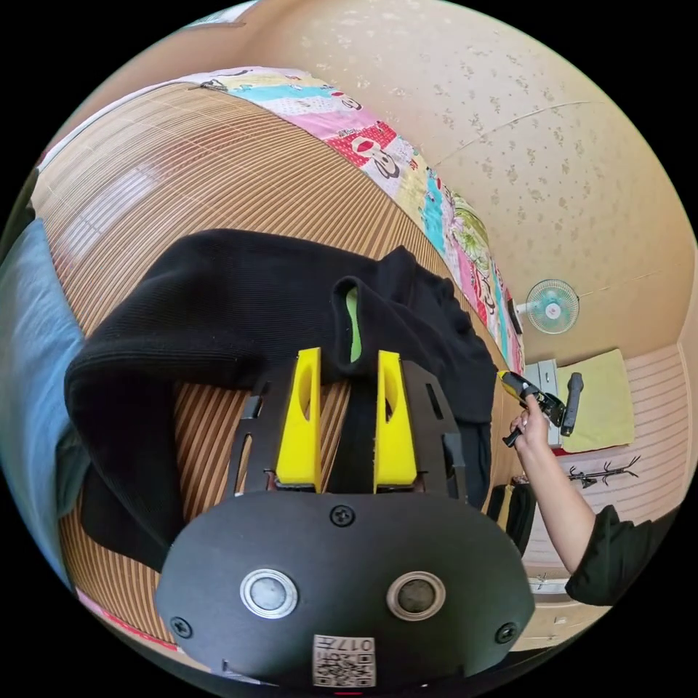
distance camera point [440, 474]
Spell it out.

Six centimetres

distance camera point [324, 429]
Spell it out.

Seventeen centimetres

distance camera point [288, 276]
Spell it out.

Sixteen centimetres

distance camera point [250, 217]
Spell it out.

Sixteen centimetres

